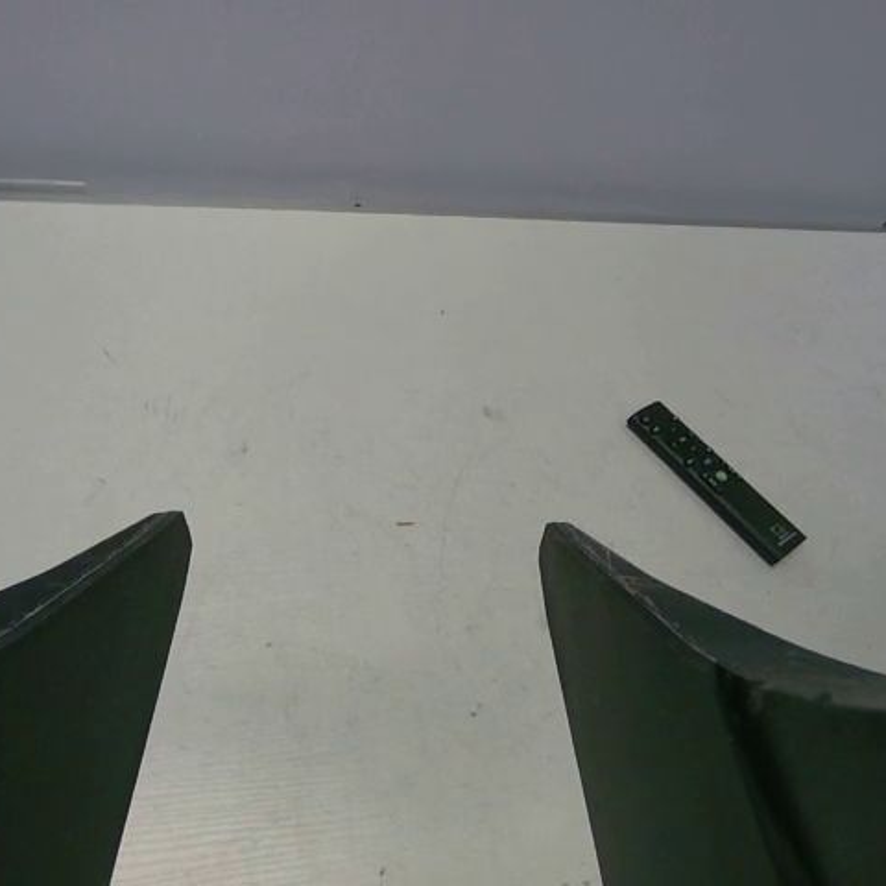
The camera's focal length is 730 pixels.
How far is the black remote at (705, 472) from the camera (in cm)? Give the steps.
Actual size ≈ 14.8 cm
Edges: (642, 410), (789, 553)
Size in pixels = sqrt((789 - 642)^2 + (553 - 410)^2) = 205 px
Distance from the camera = focal length * actual size / size in pixels = 730 * 14.8 / 205 = 52.7 cm
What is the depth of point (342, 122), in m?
0.667
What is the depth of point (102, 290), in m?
0.580
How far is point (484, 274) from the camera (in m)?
0.670
